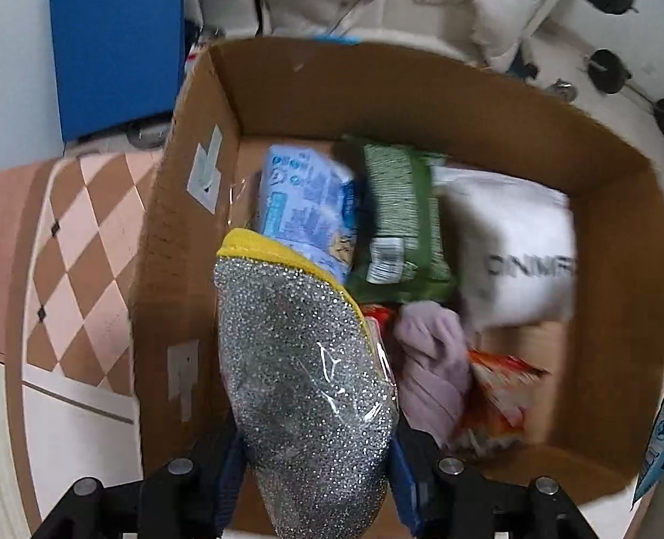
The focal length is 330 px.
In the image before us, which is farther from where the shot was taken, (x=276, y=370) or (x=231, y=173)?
(x=231, y=173)

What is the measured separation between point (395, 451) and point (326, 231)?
141 millimetres

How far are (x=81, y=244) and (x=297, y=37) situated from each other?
9.16 inches

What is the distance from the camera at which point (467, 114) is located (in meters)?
0.186

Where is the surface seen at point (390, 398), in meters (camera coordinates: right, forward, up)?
(0.017, 0.091, -0.037)

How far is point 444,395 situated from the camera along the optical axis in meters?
0.186

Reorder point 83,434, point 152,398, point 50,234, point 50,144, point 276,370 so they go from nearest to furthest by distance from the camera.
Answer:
point 276,370 < point 152,398 < point 83,434 < point 50,234 < point 50,144

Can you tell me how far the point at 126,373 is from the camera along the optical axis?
21.4 cm

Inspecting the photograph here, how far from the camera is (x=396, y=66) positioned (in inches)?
6.14

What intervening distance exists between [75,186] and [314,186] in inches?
8.93

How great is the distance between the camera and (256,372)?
0.281 ft

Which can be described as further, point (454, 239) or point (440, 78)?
point (454, 239)

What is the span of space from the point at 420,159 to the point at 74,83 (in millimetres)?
681

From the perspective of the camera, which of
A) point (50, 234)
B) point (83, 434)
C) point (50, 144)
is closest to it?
point (83, 434)

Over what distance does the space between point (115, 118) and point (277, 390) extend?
2.158 ft

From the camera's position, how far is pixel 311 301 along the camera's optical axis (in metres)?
0.088

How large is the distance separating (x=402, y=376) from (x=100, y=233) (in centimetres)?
26.0

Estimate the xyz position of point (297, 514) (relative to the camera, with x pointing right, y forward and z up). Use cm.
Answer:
(-1.0, 8.0, -7.3)

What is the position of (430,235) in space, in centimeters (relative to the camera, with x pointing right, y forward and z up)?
(5.7, 18.9, 2.1)

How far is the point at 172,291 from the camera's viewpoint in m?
0.153

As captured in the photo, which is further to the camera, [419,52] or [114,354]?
[114,354]

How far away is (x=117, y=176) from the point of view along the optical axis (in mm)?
236

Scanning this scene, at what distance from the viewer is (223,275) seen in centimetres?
9.2
